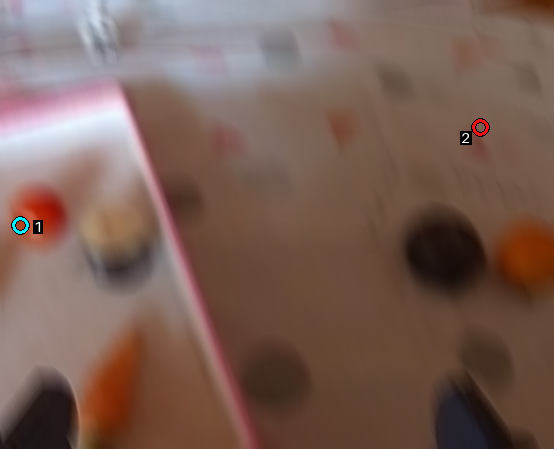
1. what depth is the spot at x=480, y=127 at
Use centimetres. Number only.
38.4
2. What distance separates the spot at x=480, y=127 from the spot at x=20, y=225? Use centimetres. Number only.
33.4
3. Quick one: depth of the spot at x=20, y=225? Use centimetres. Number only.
24.6
